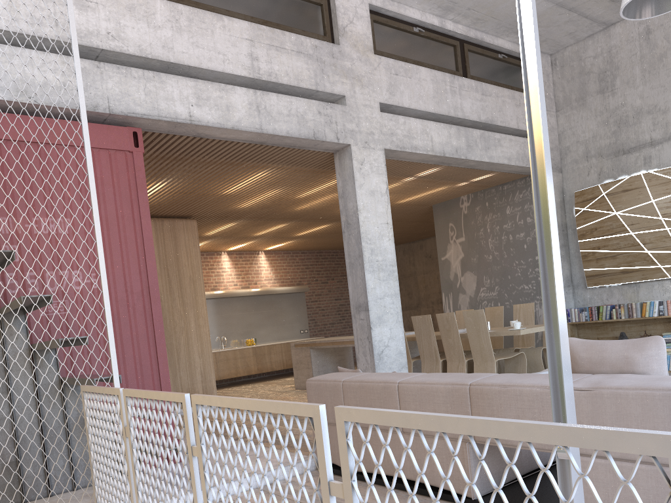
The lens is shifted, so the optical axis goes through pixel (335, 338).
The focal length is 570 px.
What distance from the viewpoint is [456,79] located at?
7.84m

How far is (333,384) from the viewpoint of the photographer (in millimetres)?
4528

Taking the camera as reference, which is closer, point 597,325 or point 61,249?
point 61,249

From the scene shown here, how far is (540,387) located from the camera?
10.1ft

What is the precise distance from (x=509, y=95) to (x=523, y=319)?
336 centimetres

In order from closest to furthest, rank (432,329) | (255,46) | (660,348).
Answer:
(660,348) < (255,46) < (432,329)

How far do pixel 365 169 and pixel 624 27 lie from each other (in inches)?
191

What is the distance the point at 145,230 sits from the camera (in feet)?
17.2

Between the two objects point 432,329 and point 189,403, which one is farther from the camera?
point 432,329

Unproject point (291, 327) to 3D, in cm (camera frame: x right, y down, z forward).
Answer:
(-115, -28, 1493)

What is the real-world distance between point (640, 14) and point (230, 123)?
142 inches

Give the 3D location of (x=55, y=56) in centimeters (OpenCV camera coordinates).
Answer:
(-231, -233, 475)

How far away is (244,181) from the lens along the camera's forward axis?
7763 millimetres

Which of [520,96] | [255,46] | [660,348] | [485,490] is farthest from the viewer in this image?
[520,96]

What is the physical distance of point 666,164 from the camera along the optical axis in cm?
811

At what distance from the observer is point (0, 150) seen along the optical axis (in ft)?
15.0

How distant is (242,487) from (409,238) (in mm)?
14117

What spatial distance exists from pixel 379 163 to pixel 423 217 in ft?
19.0

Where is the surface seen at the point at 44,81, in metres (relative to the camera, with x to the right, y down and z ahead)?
(-2.37, -2.10, 4.69)

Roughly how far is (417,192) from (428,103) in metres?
2.38

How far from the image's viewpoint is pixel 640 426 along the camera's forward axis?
268cm

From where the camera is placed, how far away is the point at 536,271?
953 cm

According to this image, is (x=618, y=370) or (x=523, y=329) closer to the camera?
(x=618, y=370)
